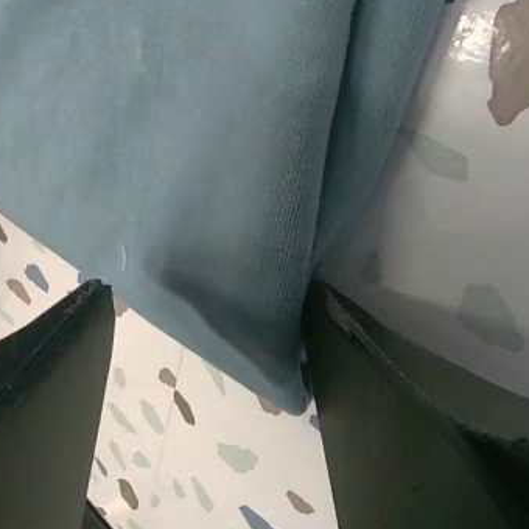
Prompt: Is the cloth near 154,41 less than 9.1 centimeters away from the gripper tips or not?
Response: yes

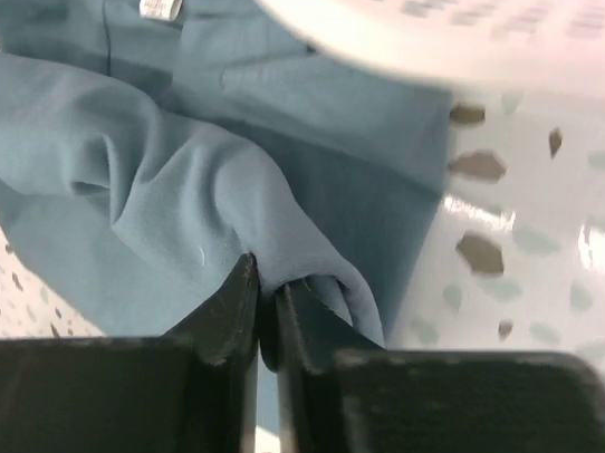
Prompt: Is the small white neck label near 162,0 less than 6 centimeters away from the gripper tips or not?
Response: no

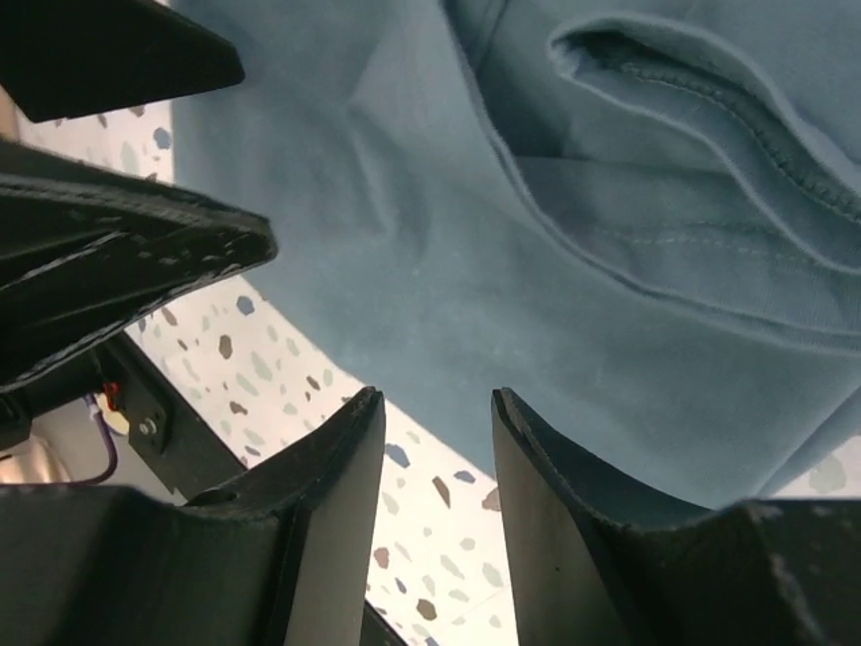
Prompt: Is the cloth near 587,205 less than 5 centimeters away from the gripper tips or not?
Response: no

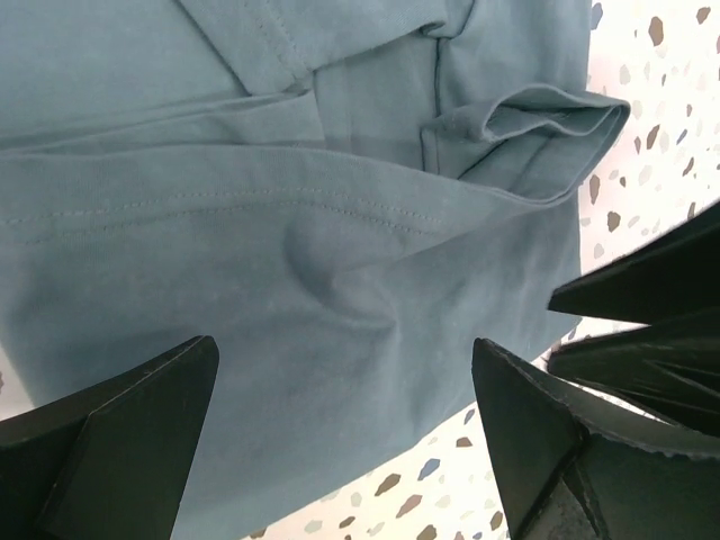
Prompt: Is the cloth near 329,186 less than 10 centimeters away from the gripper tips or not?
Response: yes

